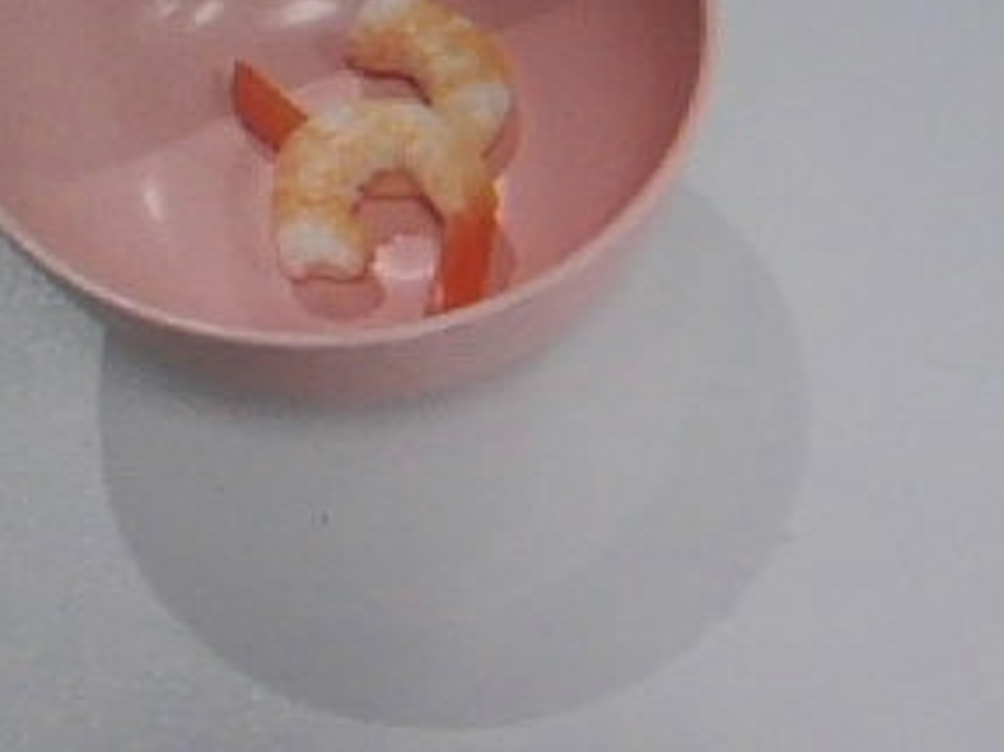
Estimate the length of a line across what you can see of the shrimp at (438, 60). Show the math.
Physical size ≈ 3.7 cm
Endpoints: (360, 7), (508, 107)
Size in pixels = √((508 − 360)² + (107 − 7)²) = 179 px
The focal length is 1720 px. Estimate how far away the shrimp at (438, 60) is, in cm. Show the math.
Depth = focal length × physical size ÷ size in pixels = 1720 × 3.7 ÷ 179 = 35.6 cm
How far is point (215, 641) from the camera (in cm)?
31.7
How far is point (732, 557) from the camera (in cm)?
32.9
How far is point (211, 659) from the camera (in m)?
0.32
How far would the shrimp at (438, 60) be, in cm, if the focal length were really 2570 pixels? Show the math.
Depth = focal length × physical size ÷ size in pixels = 2570 × 3.7 ÷ 179 = 53.1 cm
